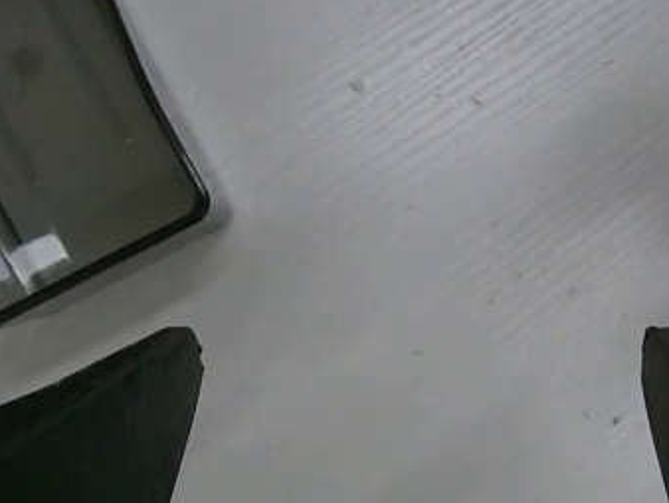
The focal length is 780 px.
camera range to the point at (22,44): 10.5 in
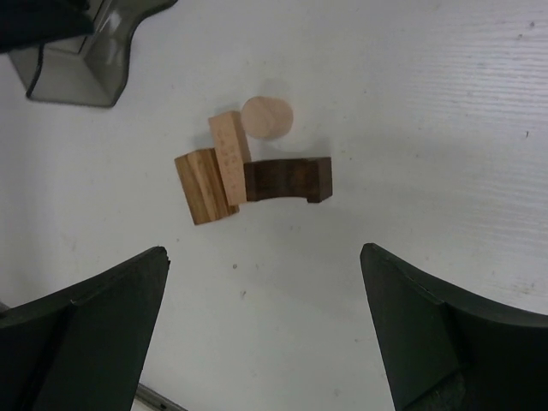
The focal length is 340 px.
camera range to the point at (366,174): 9.5 in
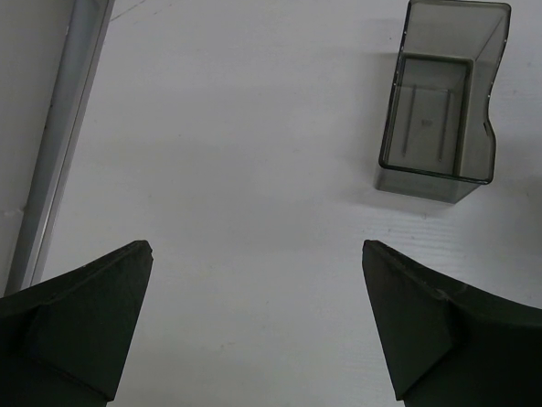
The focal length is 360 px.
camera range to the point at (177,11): 16.9 in
